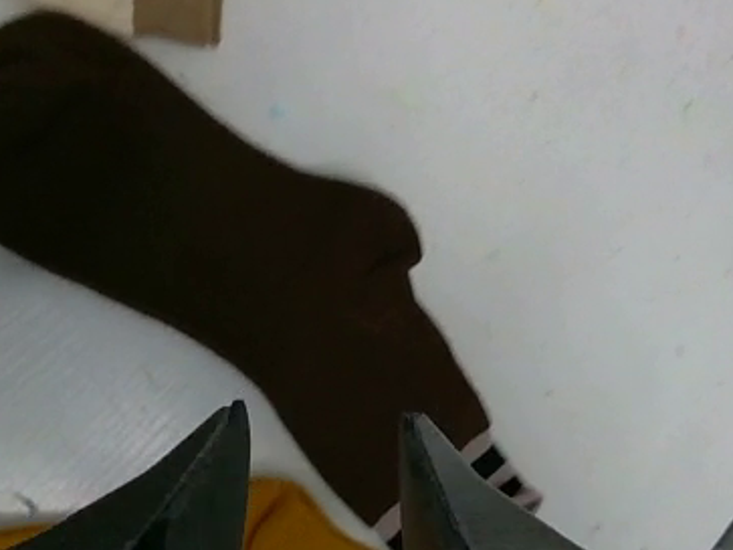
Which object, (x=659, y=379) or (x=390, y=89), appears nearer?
(x=390, y=89)

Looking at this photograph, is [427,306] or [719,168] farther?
[719,168]

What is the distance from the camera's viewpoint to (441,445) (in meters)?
0.117

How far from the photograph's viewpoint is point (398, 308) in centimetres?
33.8

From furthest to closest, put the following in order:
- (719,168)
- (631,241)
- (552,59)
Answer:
(719,168) > (631,241) > (552,59)

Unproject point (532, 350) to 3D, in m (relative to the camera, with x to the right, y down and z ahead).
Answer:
(0.081, 0.037, 0.385)

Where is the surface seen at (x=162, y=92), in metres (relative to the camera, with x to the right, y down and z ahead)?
(-0.073, -0.065, 0.288)

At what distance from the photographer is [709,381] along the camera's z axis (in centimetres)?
44.7

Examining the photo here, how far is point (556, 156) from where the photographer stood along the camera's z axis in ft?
1.265

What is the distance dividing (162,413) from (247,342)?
0.140 feet

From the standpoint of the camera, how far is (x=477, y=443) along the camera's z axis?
0.362 meters

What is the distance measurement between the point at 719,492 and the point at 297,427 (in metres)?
0.280

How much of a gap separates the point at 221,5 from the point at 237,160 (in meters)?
0.057

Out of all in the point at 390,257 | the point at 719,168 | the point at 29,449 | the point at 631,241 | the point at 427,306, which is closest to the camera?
the point at 29,449

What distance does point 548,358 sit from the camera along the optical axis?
390 mm

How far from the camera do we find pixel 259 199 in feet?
1.008

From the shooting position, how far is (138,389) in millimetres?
297

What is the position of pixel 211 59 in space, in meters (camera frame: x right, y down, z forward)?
(-0.059, -0.081, 0.305)

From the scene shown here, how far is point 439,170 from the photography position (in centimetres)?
35.5

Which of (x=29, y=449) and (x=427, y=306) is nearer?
(x=29, y=449)

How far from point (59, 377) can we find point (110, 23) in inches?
4.98

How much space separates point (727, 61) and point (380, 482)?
0.296 metres

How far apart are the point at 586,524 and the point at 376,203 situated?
21.4cm
